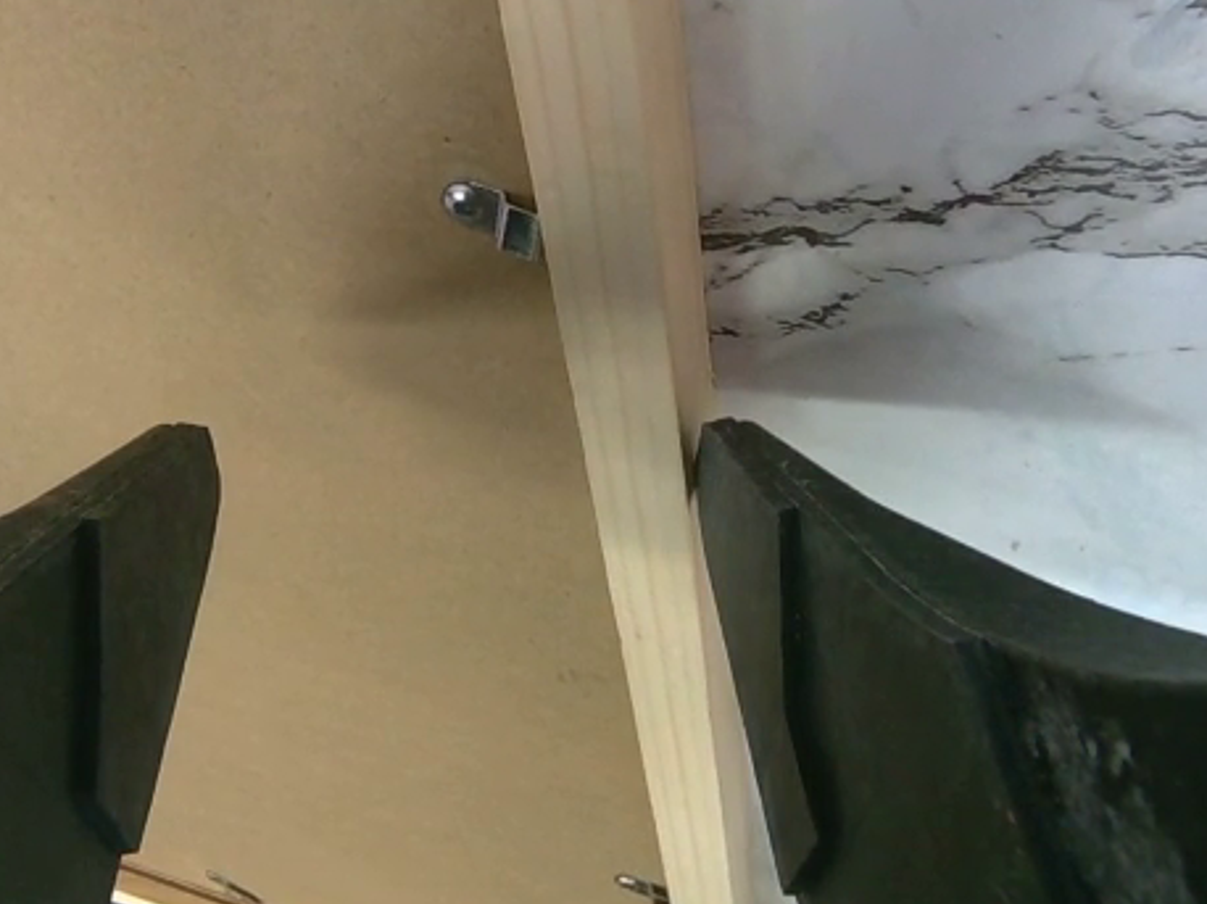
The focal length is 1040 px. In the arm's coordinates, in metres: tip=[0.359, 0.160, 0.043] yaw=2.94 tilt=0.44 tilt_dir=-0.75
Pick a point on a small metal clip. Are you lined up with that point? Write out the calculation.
Small metal clip: pixel (475, 206)
Spot straight below the gripper: (503, 362)
Offset right in the picture ≈ -0.004 m
Offset up in the picture ≈ 0.028 m
Picture right, in the arm's axes = (cos(yaw), sin(yaw)) = (cos(2.94), sin(2.94)) = (-0.980, 0.200)
Picture up, in the arm's axes = (-sin(yaw), cos(yaw)) = (-0.200, -0.980)
Move = offset right * picture right + offset up * picture up = -0.004 * (-0.980, 0.200) + 0.028 * (-0.200, -0.980) = (-0.002, -0.028) m
New position = tip + move = (0.359, 0.160) + (-0.002, -0.028) = (0.357, 0.132) m
Length of the move = sqrt((-0.002)^2 + (-0.028)^2) = 0.028 m
Lined up (within 0.02 m)? 0.028 >= 0.02, so no
